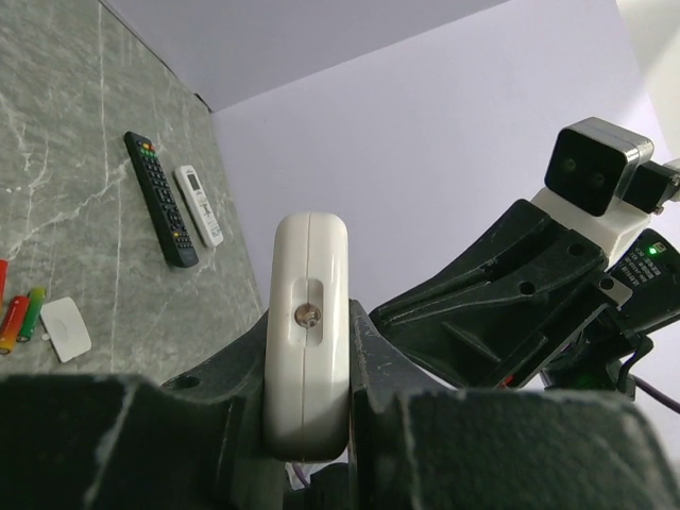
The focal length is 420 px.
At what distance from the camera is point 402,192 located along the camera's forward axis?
2.838 feet

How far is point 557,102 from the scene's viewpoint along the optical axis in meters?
0.843

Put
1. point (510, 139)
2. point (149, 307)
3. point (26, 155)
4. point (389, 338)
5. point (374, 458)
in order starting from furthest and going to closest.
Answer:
point (510, 139)
point (149, 307)
point (26, 155)
point (389, 338)
point (374, 458)

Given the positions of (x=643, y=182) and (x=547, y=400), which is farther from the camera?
(x=643, y=182)

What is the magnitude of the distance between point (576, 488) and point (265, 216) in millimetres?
892

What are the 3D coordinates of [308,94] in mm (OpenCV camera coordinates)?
(-66, -362, 917)

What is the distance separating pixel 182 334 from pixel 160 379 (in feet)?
0.261

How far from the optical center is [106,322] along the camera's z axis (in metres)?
0.393

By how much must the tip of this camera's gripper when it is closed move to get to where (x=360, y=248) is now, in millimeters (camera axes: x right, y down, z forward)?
(52, -37, 713)

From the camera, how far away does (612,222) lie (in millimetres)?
224

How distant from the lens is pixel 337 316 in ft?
0.275

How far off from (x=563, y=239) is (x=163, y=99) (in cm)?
67.6

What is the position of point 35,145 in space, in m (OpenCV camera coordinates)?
(-0.278, -0.103, 0.377)

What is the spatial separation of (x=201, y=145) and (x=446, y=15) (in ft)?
1.872

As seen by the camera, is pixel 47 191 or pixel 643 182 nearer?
pixel 643 182

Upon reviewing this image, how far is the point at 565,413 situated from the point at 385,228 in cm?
83.4

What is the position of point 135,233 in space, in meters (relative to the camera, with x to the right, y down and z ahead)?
(-0.239, -0.029, 0.486)

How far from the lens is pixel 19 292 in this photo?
1.026ft

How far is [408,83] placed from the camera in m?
0.886

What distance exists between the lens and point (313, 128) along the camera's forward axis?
907 millimetres

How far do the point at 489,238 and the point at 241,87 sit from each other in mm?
813

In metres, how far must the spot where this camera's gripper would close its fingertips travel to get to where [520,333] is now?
0.117

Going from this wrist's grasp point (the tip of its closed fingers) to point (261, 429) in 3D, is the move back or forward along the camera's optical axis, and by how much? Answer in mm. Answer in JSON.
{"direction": "back", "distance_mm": 103}

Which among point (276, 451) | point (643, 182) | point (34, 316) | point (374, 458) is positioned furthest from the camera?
point (34, 316)

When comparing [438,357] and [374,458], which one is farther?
[438,357]

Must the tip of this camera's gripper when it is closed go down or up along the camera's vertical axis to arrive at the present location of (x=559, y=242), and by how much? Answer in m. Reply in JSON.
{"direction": "up", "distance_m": 0.025}

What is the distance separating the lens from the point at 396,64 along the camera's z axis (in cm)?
89.3
